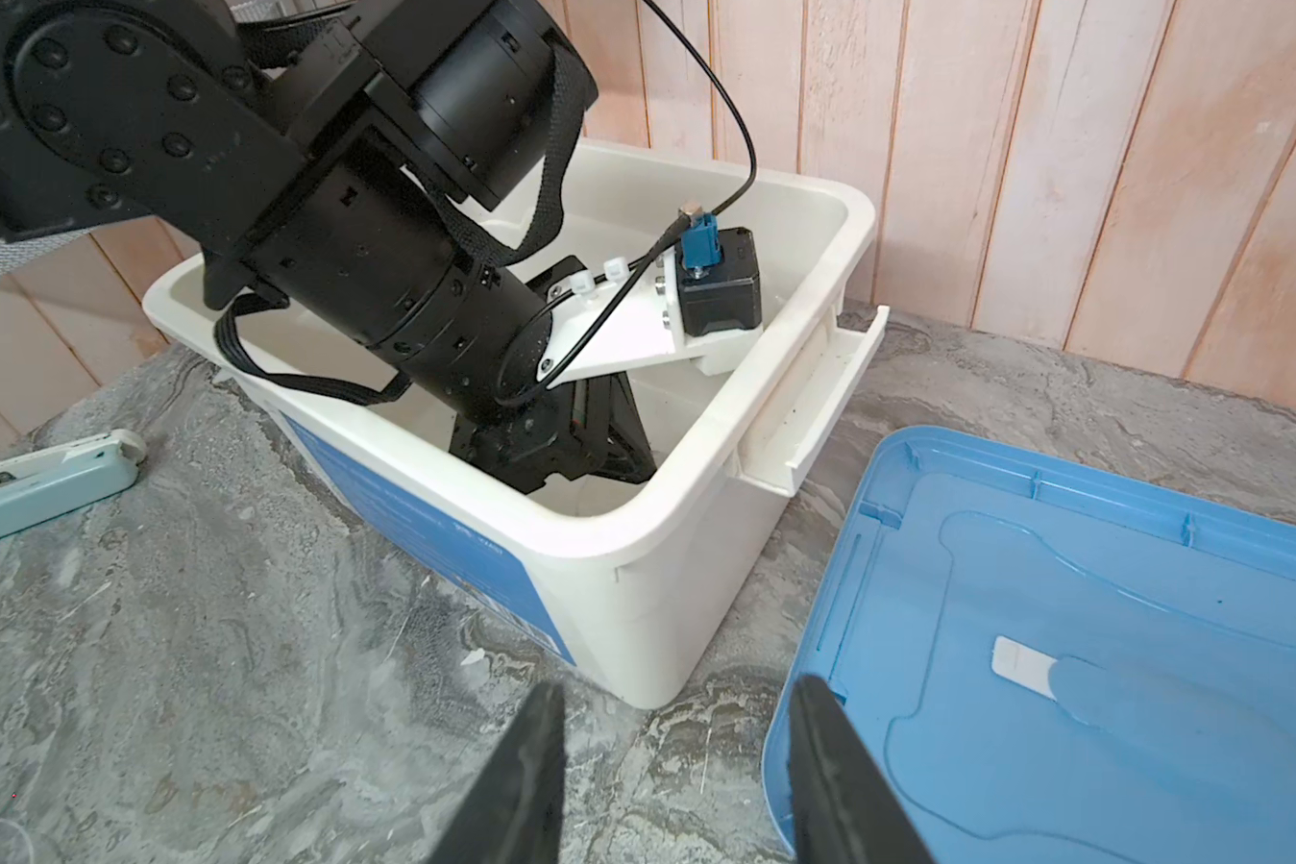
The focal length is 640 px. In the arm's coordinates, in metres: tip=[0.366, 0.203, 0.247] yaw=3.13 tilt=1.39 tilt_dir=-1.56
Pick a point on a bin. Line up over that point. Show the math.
Bin: at (794, 338)
Where the gripper would land: below the picture
Error right in the picture ≈ 0.042 m
Error up in the picture ≈ 0.155 m
Picture right, in the arm's axes = (cos(yaw), sin(yaw)) = (cos(3.13), sin(3.13)) = (-1.000, 0.012)
Picture up, in the arm's axes = (-sin(yaw), cos(yaw)) = (-0.012, -1.000)
Move = error right × picture right + error up × picture up = 0.042 × (-1.000, 0.012) + 0.155 × (-0.012, -1.000) = (-0.044, -0.154) m
New position = tip + move = (0.366, 0.203) + (-0.044, -0.154) = (0.322, 0.049) m
Length of the move = √((-0.044)² + (-0.154)²) = 0.160 m
Lined up before moving (within 0.02 m)? 0.160 ≥ 0.02, so no
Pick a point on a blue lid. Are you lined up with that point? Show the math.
Blue lid: at (1196, 679)
Where the gripper would land: below the picture
Error right in the picture ≈ 0.220 m
Error up in the picture ≈ 0.104 m
Picture right, in the arm's axes = (cos(yaw), sin(yaw)) = (cos(3.13), sin(3.13)) = (-1.000, 0.012)
Picture up, in the arm's axes = (-sin(yaw), cos(yaw)) = (-0.012, -1.000)
Move = error right × picture right + error up × picture up = 0.220 × (-1.000, 0.012) + 0.104 × (-0.012, -1.000) = (-0.221, -0.101) m
New position = tip + move = (0.366, 0.203) + (-0.221, -0.101) = (0.145, 0.102) m
Length of the move = √((-0.221)² + (-0.101)²) = 0.243 m
Lined up (within 0.02 m)? 0.243 ≥ 0.02, so no
